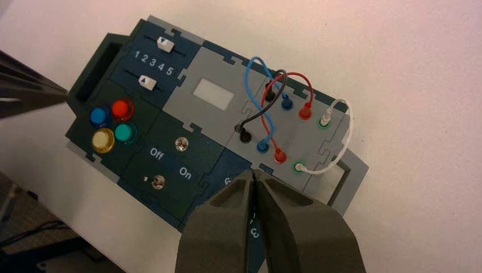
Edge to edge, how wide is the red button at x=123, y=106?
About 2.9 centimetres
